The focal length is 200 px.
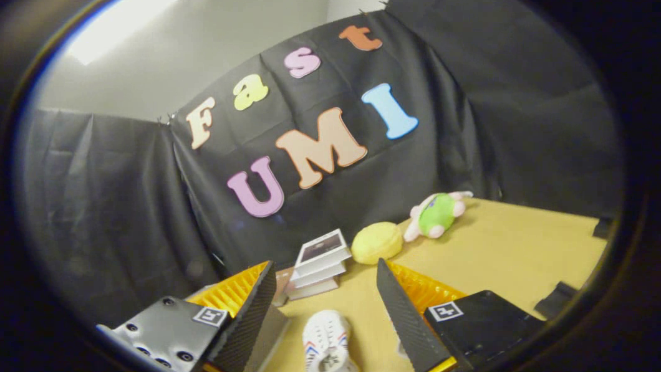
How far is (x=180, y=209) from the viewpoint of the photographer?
3.354ft

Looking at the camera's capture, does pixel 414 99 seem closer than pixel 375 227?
No

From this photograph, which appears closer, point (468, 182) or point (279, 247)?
point (468, 182)

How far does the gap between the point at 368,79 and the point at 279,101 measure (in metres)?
0.52

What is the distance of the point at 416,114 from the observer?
92.2 centimetres

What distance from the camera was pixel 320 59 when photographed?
3.215 ft

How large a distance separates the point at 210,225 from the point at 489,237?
1.36m

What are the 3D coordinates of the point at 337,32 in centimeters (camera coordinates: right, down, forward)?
(4.6, -110.8, 92.7)

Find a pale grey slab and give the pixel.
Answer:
(267,341)

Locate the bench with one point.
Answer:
[504, 257]

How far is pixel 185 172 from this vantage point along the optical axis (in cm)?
112.2

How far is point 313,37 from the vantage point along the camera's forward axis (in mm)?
960

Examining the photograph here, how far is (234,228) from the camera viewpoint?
45.04 inches

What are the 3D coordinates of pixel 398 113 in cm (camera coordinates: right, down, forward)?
(35.1, -42.8, 94.8)

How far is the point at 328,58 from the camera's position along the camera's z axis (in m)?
0.97

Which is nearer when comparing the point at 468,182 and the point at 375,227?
the point at 375,227

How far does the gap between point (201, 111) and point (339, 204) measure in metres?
1.18

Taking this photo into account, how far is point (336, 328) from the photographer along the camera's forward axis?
296 millimetres

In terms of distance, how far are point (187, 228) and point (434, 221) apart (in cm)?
127.9
